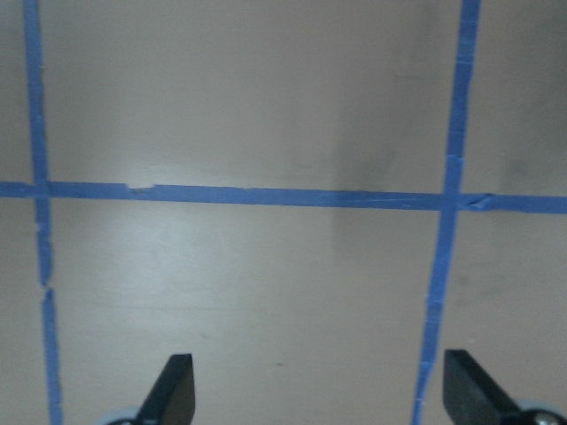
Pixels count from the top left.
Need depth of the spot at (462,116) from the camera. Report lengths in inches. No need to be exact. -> 9 inches.
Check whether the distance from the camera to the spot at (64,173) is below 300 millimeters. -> Yes.
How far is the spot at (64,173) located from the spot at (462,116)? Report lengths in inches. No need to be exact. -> 9 inches.
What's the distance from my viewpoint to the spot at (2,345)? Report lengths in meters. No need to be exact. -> 0.27 meters.
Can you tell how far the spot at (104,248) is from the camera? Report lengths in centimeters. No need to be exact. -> 25 centimeters.
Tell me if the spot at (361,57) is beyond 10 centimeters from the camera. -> Yes.
